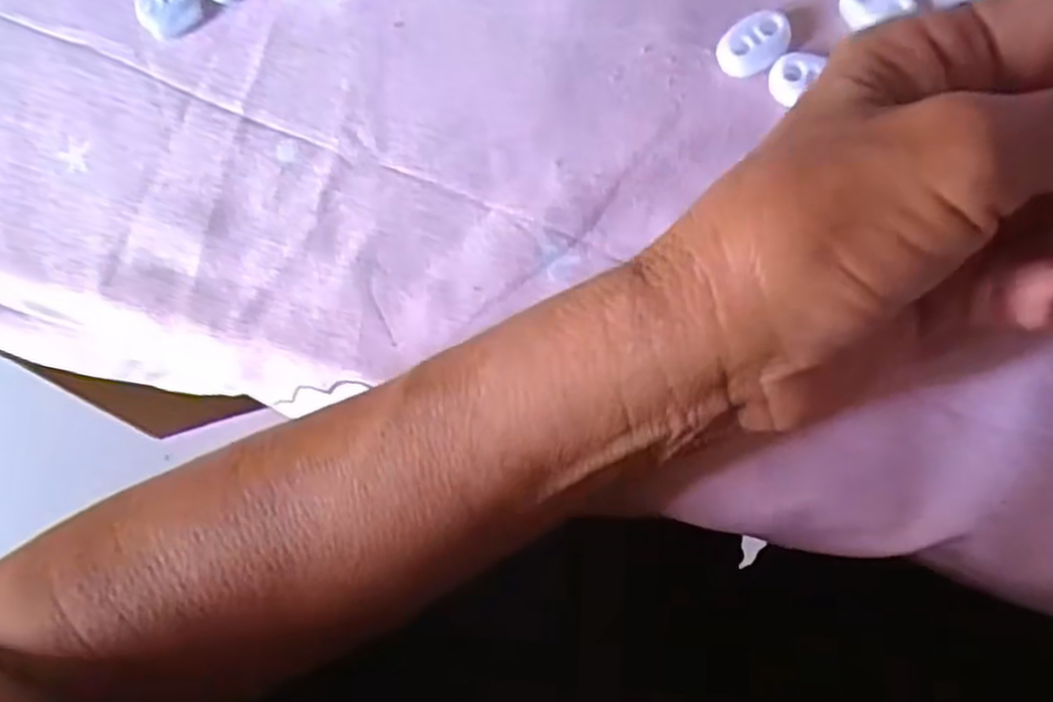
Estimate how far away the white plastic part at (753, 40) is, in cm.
23.6
